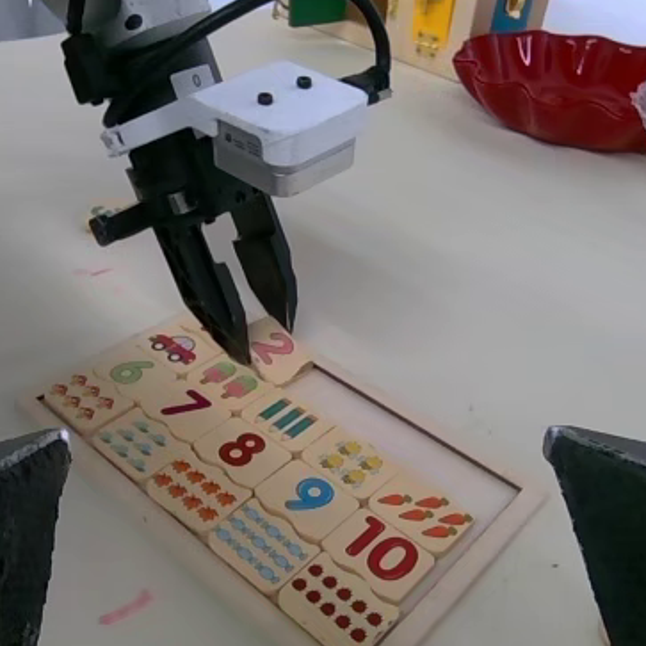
> Depth of the puzzle board seen at column 342, row 522 from the viewer? Use a full sentence.
Along the camera's viewing axis, the puzzle board seen at column 342, row 522 is 271 mm out.
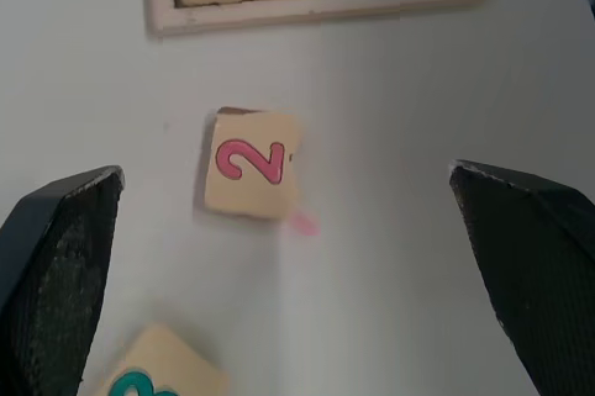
> Depth of the tile seen at column 251, row 181 from the viewer? Use a full sentence.
Along the camera's viewing axis, the tile seen at column 251, row 181 is 155 mm out.
